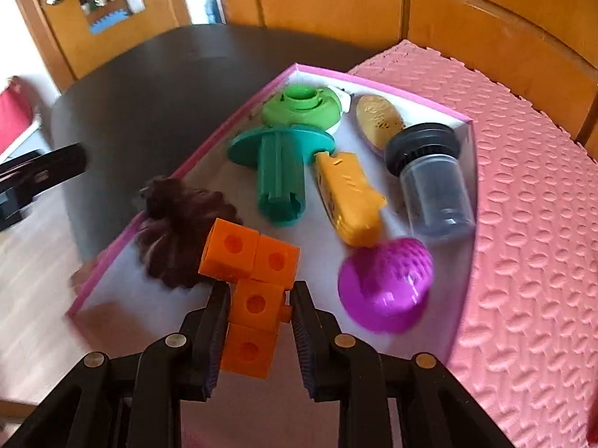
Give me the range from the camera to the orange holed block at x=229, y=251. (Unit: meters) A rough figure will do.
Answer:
Seen from the camera, the orange holed block at x=229, y=251 lies at a depth of 0.11 meters.
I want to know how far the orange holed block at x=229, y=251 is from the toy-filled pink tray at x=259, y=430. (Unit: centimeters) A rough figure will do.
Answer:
A straight line from the orange holed block at x=229, y=251 to the toy-filled pink tray at x=259, y=430 would be 10 centimeters long.
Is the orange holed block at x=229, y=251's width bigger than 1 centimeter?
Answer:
yes
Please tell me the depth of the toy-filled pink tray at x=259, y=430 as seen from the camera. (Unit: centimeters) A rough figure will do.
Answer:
Looking through the camera, the toy-filled pink tray at x=259, y=430 is about 11 centimeters away.
